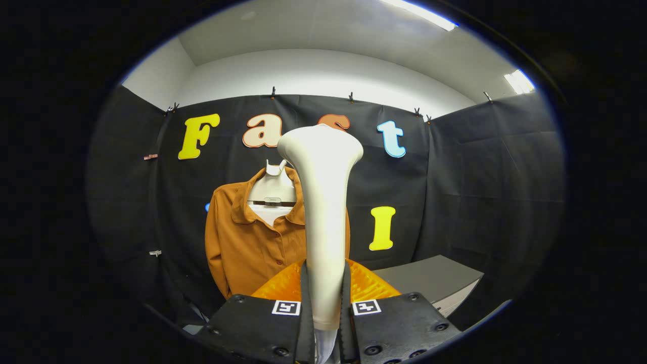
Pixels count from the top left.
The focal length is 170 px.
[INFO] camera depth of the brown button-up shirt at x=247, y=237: 0.398 meters
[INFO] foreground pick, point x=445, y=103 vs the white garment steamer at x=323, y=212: the white garment steamer at x=323, y=212
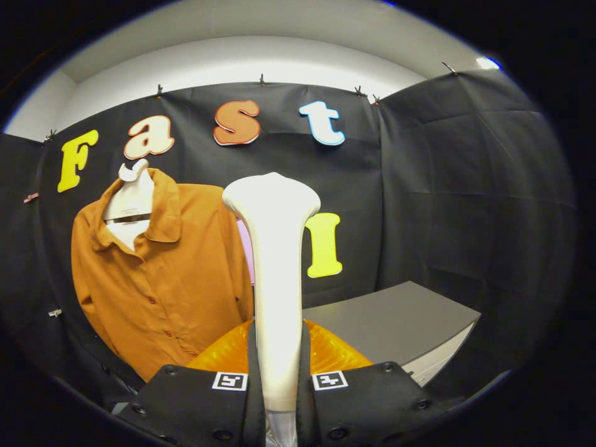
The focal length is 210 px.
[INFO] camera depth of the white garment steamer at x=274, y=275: 0.116 meters
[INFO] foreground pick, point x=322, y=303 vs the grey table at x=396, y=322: the grey table at x=396, y=322
